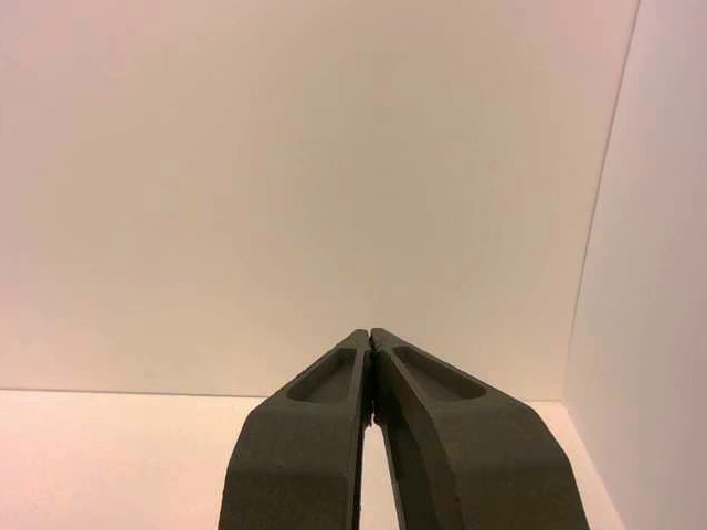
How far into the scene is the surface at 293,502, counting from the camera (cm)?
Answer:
6.9
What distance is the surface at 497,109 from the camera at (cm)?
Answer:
47.0
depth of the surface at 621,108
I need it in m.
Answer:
0.462
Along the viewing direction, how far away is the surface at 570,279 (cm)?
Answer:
53.5
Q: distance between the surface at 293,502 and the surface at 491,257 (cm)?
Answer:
48.7
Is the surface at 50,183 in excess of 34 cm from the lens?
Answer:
Yep.
